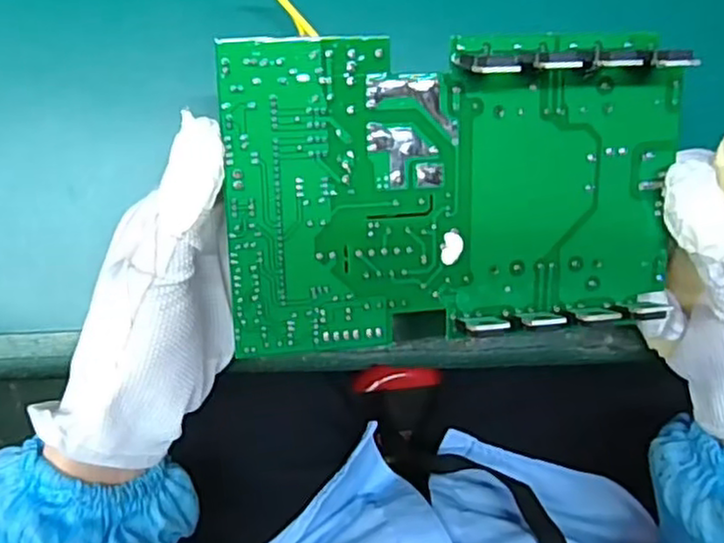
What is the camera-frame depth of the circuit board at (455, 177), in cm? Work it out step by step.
Opposite edges: (224, 156), (678, 150)
Physical size parallel to the image plane ≈ 17.5 cm
Size in pixels = √((678 - 224)² + (156 - 150)²) = 454 px
Focal length ≈ 690 px
Depth = focal length × physical size / size in pixels = 690 × 17.5 / 454 = 26.6 cm
